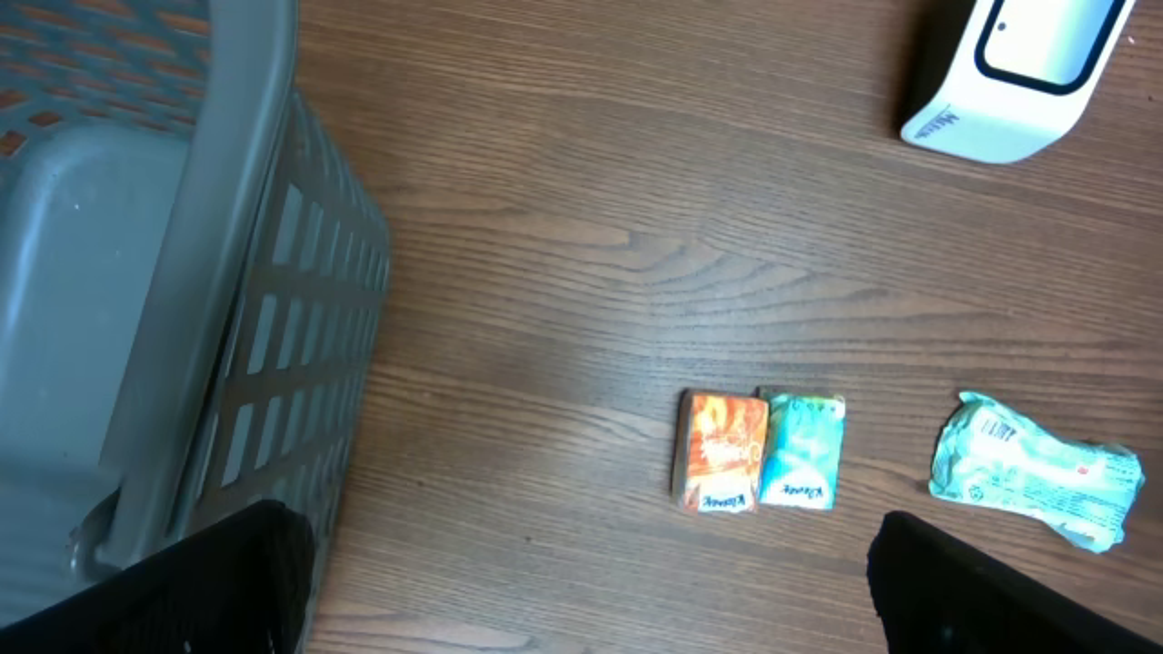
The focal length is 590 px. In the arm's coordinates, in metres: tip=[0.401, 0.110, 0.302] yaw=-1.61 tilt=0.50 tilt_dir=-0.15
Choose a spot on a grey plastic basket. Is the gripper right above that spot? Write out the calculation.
Grey plastic basket: at (195, 233)
Spot straight below the gripper: (554, 397)
Offset right in the picture ≈ -0.075 m
Offset up in the picture ≈ 0.053 m
Picture right, in the arm's axes = (cos(yaw), sin(yaw)) = (cos(-1.61), sin(-1.61)) = (-0.039, -0.999)
Picture up, in the arm's axes = (-sin(yaw), cos(yaw)) = (0.999, -0.039)
Move = offset right · picture right + offset up · picture up = -0.075 · (-0.039, -0.999) + 0.053 · (0.999, -0.039) = (0.056, 0.073) m
Target = tip + move = (0.401, 0.110) + (0.056, 0.073) = (0.457, 0.183) m
Length of the move = √(0.056² + 0.073²) = 0.092 m
Lined up (within 0.02 m)? 0.092 ≥ 0.02, so no
